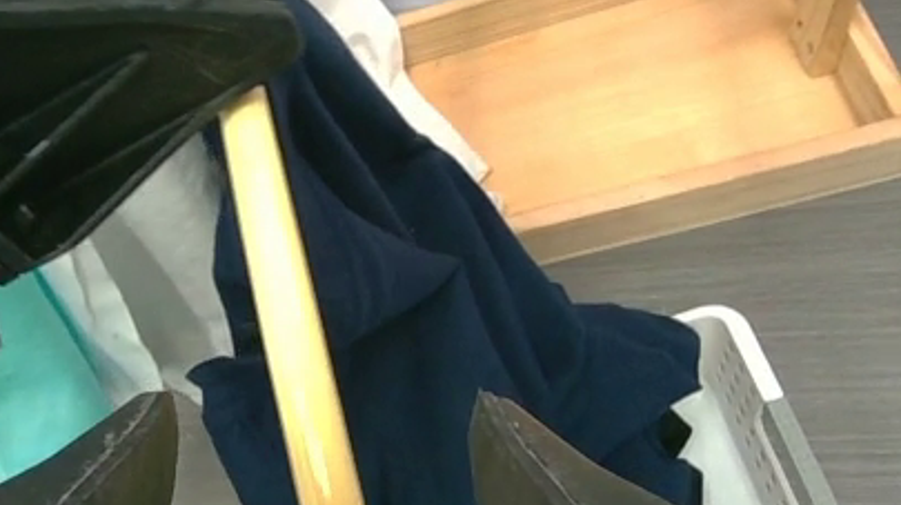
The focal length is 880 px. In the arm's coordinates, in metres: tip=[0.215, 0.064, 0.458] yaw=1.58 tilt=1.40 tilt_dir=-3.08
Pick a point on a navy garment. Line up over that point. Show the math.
Navy garment: pixel (441, 314)
Spot straight below the gripper: (359, 459)
Gap right in the picture ≈ -0.010 m, after correcting for the viewing angle (in raw pixels, the point is right of the landing spot)
Gap up in the picture ≈ 0.124 m
Picture right, in the arm's axes = (cos(yaw), sin(yaw)) = (cos(1.58), sin(1.58)) = (-0.009, 1.000)
Picture up, in the arm's axes = (-sin(yaw), cos(yaw)) = (-1.000, -0.009)
Move = gap right * picture right + gap up * picture up = -0.010 * (-0.009, 1.000) + 0.124 * (-1.000, -0.009) = (-0.124, -0.011) m
New position = tip + move = (0.215, 0.064) + (-0.124, -0.011) = (0.091, 0.053) m
Distance to move = sqrt((-0.124)^2 + (-0.011)^2) = 0.124 m
Lined up already (within 0.02 m)? 0.124 >= 0.02, so no
